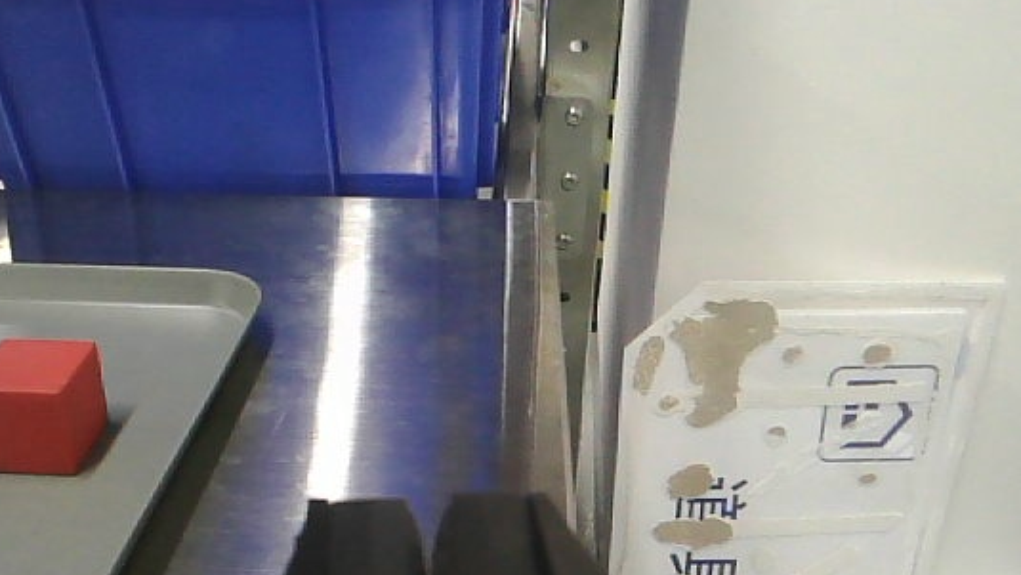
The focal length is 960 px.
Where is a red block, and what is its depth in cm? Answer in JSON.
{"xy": [33, 407], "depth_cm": 32.0}
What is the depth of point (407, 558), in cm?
10.2
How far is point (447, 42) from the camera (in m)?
0.54
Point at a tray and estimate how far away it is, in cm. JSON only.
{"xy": [182, 287], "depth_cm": 43.9}
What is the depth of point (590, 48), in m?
0.65
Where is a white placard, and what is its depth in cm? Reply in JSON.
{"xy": [791, 489], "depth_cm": 86.0}
